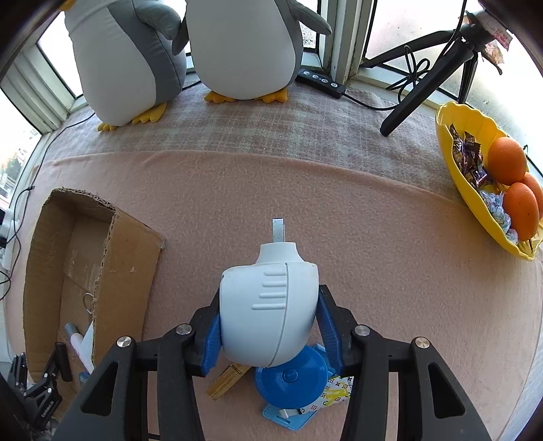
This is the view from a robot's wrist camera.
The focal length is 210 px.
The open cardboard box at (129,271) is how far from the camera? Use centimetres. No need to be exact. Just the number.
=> 12
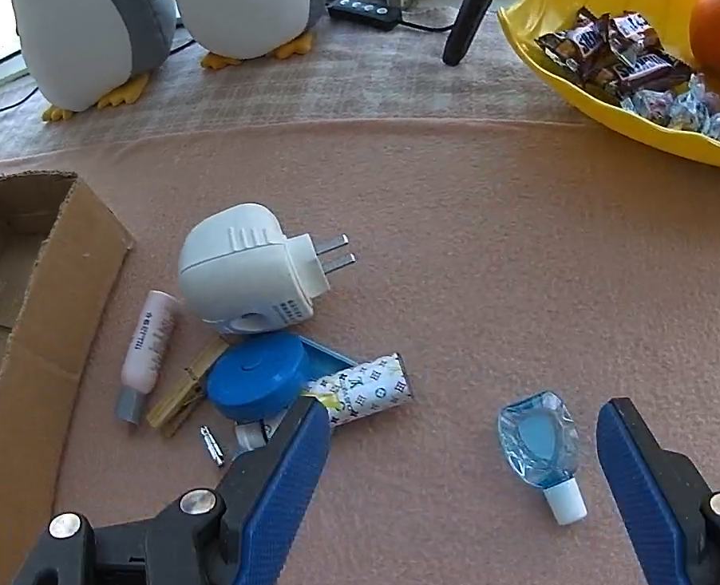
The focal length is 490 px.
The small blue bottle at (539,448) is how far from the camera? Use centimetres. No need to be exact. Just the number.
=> 18
